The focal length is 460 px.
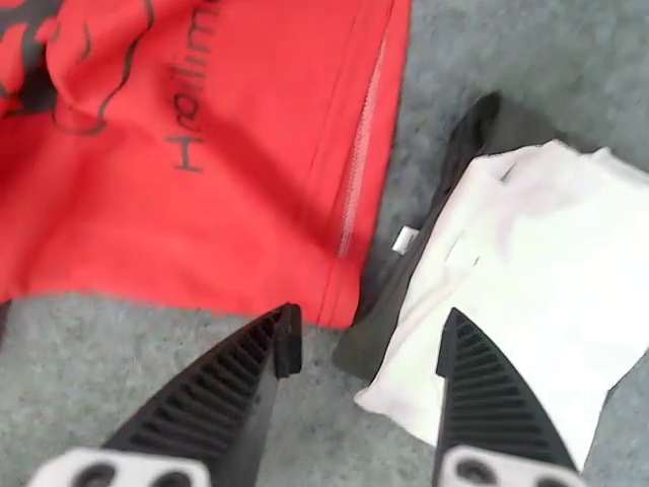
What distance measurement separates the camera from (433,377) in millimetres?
223

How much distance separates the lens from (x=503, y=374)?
4.00 inches

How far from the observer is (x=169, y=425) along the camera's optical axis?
8.4 centimetres

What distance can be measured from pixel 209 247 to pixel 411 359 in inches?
4.70

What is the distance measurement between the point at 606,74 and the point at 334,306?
19.0 centimetres

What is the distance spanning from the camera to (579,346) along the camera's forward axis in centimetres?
23.0

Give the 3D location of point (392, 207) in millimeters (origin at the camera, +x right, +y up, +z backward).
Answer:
(32, 20, -249)

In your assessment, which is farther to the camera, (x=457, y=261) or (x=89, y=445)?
(x=89, y=445)

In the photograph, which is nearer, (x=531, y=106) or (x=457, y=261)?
(x=457, y=261)

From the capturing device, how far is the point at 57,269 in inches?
9.15

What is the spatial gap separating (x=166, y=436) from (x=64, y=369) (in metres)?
0.212

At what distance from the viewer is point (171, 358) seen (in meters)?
0.257

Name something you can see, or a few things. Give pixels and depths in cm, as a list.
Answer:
- folded white shirt [527,274]: 20.8 cm

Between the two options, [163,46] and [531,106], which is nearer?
[163,46]

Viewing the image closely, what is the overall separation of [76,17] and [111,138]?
56 mm

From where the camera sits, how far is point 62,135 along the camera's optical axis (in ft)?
0.715

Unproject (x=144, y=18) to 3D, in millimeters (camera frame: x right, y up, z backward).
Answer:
(-81, 96, -195)

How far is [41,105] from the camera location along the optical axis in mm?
213
